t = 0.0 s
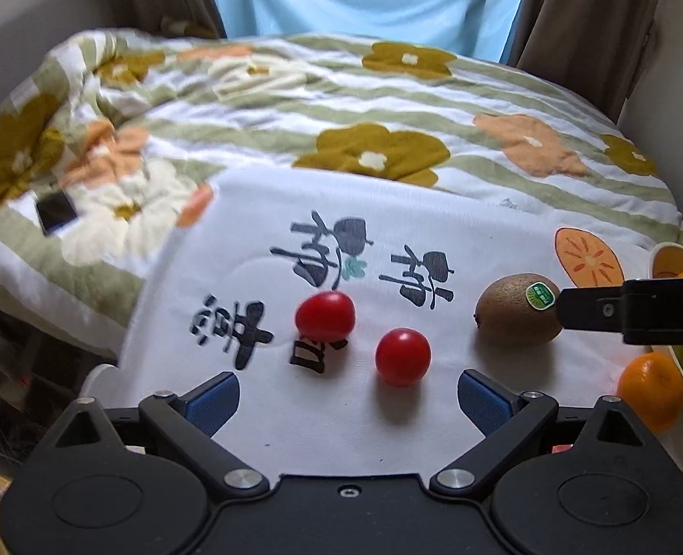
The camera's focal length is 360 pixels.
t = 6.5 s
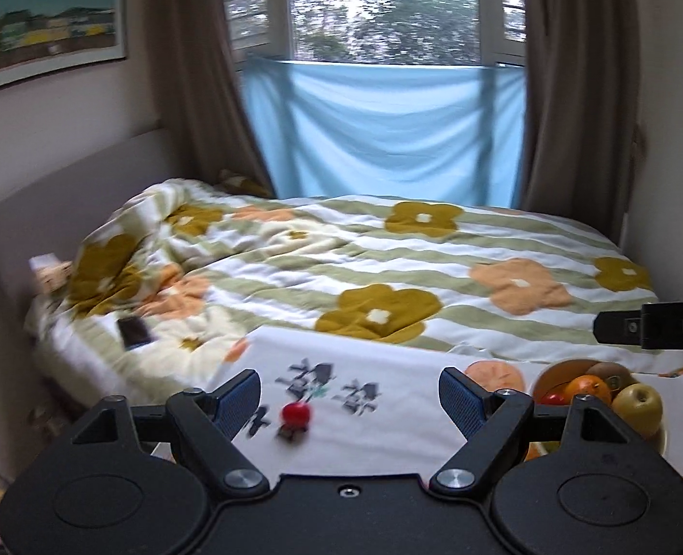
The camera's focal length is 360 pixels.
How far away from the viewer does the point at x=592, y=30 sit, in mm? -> In this image, the depth of the point at x=592, y=30 is roughly 884 mm.
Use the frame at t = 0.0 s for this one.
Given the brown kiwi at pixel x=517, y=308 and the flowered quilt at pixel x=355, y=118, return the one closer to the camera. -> Comparing the brown kiwi at pixel x=517, y=308 with the flowered quilt at pixel x=355, y=118, the nearer to the camera is the brown kiwi.
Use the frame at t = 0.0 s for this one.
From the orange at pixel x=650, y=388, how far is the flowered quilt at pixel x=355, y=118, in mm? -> The estimated distance from the flowered quilt at pixel x=355, y=118 to the orange at pixel x=650, y=388 is 714 mm.
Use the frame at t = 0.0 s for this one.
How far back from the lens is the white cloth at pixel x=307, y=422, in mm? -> The distance from the camera to the white cloth at pixel x=307, y=422 comes out to 186 mm.
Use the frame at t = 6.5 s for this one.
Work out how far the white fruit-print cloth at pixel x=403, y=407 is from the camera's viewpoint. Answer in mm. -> Along the camera's viewing axis, the white fruit-print cloth at pixel x=403, y=407 is 390 mm out.
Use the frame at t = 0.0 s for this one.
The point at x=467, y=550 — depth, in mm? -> Measured from the camera, the point at x=467, y=550 is 41 mm away.
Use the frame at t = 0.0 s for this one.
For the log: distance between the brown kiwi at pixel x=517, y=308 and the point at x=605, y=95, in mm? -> A string stretched from the brown kiwi at pixel x=517, y=308 to the point at x=605, y=95 would measure 1485 mm.
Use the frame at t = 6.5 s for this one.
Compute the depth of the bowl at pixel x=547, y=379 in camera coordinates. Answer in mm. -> The bowl at pixel x=547, y=379 appears at a camera distance of 367 mm.
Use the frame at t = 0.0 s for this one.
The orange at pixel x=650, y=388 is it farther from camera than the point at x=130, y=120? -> No
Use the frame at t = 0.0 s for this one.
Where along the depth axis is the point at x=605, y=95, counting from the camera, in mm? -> The point at x=605, y=95 appears at a camera distance of 1027 mm.
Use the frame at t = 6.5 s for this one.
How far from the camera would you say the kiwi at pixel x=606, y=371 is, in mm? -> The kiwi at pixel x=606, y=371 has a depth from the camera of 338 mm.
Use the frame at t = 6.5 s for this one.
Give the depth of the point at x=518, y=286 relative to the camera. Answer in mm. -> In camera coordinates, the point at x=518, y=286 has a depth of 880 mm.
